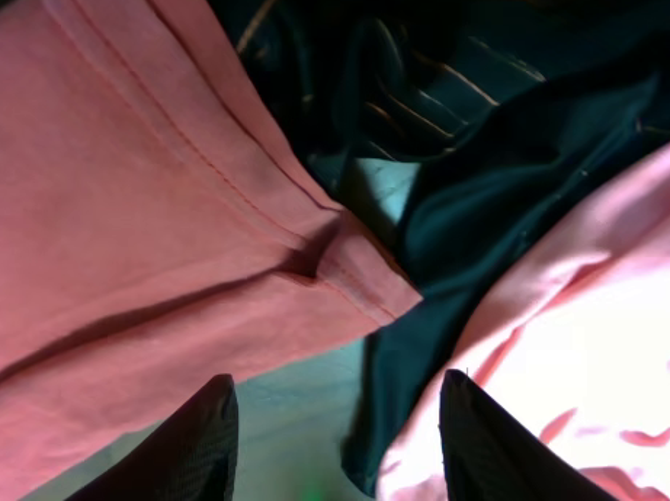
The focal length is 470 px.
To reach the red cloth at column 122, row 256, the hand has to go left.
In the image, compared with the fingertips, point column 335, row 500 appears lower.
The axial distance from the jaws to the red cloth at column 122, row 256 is 65 mm.
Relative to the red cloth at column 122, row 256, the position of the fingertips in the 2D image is lower.
